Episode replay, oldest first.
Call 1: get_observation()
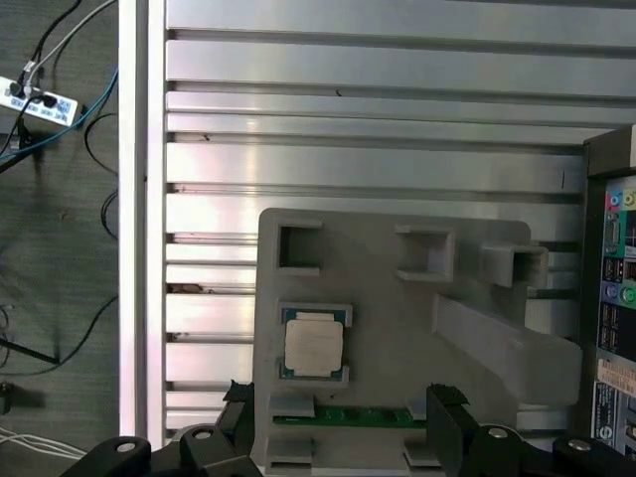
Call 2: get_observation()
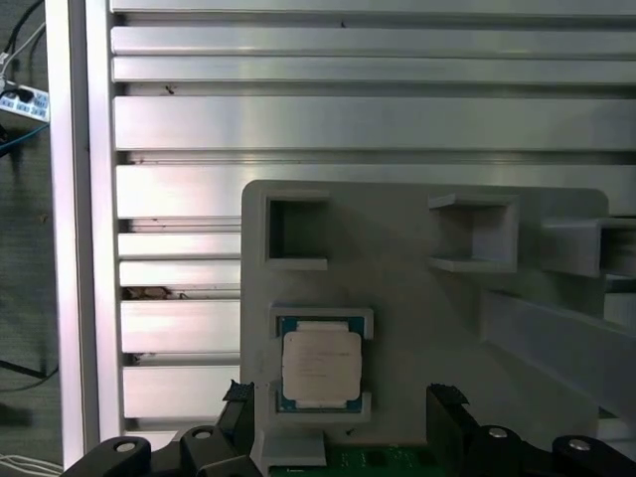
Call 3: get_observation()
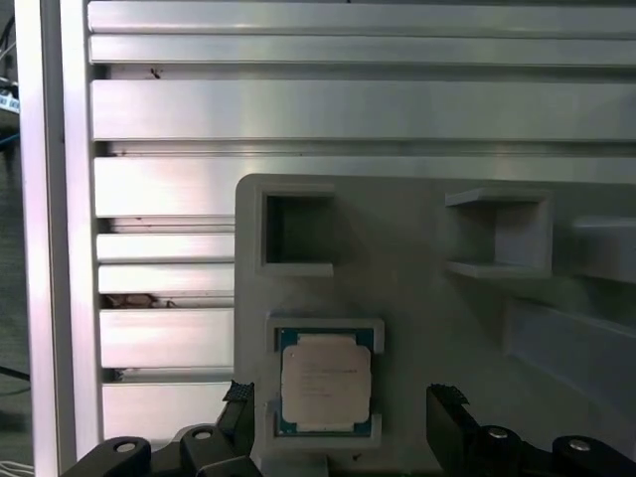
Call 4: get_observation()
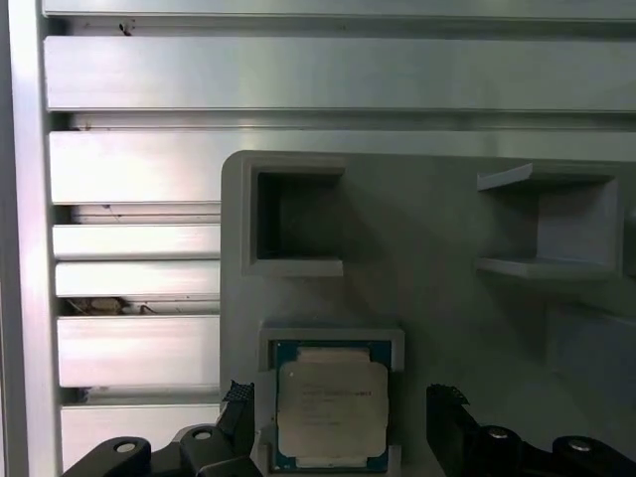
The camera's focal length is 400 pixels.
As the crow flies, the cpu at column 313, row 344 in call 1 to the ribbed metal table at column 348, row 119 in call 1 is 17.7 cm.
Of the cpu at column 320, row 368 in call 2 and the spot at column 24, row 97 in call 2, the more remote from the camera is the spot at column 24, row 97 in call 2.
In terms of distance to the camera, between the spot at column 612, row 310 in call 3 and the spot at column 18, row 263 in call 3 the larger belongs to the spot at column 18, row 263 in call 3.
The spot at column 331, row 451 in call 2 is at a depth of 22.5 cm.
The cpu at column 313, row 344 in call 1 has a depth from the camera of 29.6 cm.
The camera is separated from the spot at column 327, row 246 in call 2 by 22.7 cm.
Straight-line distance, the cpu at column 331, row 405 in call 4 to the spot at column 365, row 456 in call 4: 2.5 cm.
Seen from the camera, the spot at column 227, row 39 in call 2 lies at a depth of 22.7 cm.
